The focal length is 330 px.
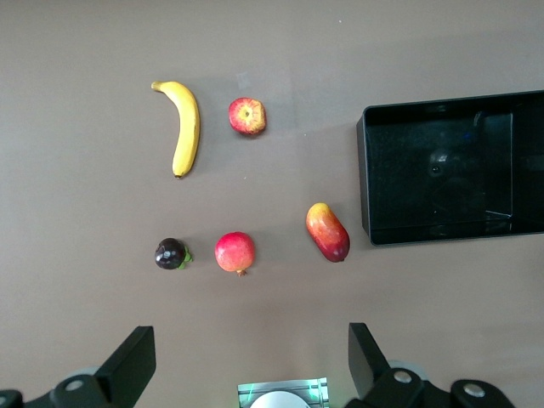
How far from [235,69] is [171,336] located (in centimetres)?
57.4

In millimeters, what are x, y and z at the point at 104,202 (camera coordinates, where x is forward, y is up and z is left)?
(681, 10, 354)

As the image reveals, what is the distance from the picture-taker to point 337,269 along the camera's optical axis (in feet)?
2.240

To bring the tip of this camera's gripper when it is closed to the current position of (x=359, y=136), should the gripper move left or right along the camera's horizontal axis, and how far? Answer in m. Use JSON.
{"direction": "right", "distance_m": 0.170}

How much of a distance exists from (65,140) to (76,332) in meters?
0.416

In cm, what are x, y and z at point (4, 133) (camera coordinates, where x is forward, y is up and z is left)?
(66.8, 15.3, 55.2)

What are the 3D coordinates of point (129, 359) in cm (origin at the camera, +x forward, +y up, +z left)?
(12.4, -5.7, 5.5)

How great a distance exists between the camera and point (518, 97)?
1.788ft

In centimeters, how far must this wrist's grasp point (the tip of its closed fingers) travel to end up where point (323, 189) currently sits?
52.0

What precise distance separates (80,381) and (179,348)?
26.66 inches

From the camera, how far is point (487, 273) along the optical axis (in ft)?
2.210

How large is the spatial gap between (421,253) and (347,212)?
0.574 ft

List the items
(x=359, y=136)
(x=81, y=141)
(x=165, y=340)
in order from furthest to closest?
(x=165, y=340) → (x=81, y=141) → (x=359, y=136)

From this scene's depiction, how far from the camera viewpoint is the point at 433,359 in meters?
0.701

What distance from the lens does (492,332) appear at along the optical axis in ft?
2.262

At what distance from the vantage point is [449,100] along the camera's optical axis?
1.804 ft

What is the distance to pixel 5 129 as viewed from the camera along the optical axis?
66.8 centimetres

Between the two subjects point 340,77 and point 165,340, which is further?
point 165,340

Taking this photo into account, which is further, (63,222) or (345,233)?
(63,222)

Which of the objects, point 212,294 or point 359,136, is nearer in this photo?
point 359,136

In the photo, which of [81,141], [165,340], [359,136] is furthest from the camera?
[165,340]

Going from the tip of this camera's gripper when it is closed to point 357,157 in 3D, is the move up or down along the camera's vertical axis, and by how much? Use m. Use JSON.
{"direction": "up", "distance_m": 0.162}

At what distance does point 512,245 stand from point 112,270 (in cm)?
83.4

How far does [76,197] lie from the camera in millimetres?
681

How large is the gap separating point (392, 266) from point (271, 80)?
1.467 feet

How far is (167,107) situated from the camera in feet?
2.144

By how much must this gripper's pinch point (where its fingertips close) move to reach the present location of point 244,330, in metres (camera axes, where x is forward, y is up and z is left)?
(0.542, -0.201, 0.055)
